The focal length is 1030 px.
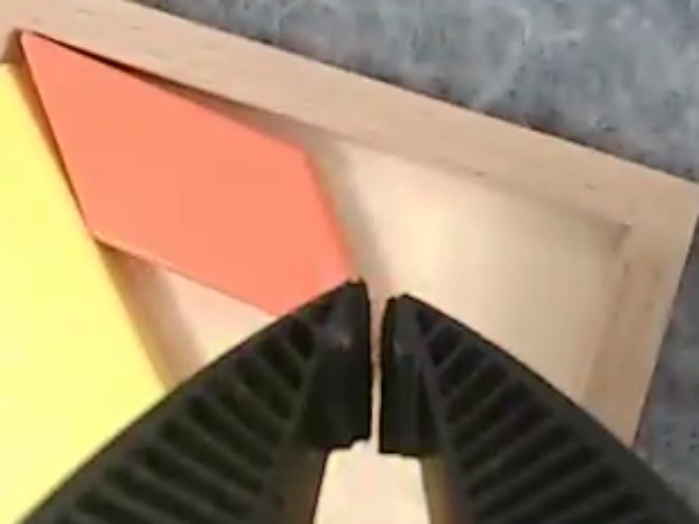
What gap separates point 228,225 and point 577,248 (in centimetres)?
5.7

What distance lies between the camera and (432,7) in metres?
0.172

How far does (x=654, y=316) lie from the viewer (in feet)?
0.531

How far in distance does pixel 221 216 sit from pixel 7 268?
34 millimetres

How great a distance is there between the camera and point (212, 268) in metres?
0.163

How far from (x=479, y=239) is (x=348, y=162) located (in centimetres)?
2.5

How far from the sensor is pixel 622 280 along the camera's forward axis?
162 millimetres

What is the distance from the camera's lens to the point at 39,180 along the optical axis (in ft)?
0.541

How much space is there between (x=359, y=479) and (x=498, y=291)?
1.47 inches

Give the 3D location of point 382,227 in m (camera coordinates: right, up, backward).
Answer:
(0.005, 0.006, -0.170)

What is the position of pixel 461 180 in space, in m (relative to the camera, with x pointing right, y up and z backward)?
(0.018, 0.013, -0.169)

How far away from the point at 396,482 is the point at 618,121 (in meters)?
0.070

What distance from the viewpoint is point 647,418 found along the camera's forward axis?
0.171 m

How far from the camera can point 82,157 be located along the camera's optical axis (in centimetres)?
16.4

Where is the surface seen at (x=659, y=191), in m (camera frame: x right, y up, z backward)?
(0.050, 0.011, -0.162)

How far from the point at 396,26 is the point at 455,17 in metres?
0.010

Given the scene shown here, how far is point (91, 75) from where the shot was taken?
0.164 m

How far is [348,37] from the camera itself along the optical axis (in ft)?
0.565
